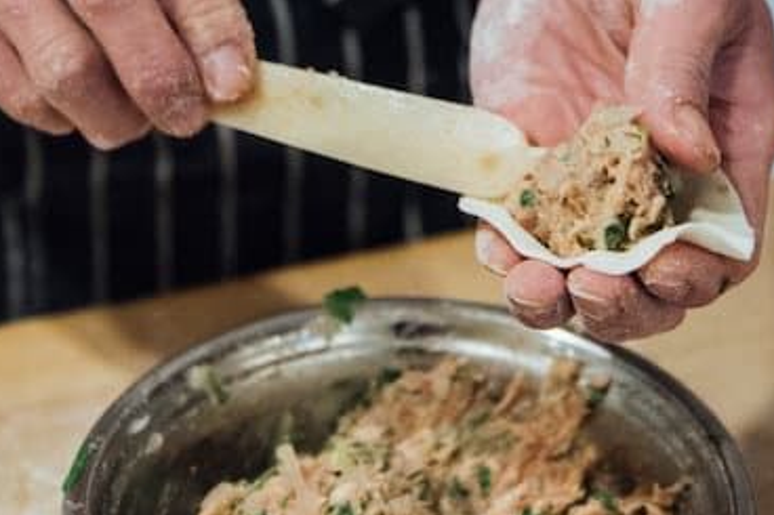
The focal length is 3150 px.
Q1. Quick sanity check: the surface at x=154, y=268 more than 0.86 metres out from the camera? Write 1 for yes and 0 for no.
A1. 1

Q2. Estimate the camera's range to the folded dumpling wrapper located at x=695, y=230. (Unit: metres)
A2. 0.93 metres

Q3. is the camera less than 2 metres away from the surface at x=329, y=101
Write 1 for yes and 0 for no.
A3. 1

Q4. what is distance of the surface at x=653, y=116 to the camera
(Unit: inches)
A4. 37 inches

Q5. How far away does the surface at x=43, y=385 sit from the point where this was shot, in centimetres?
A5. 109 centimetres

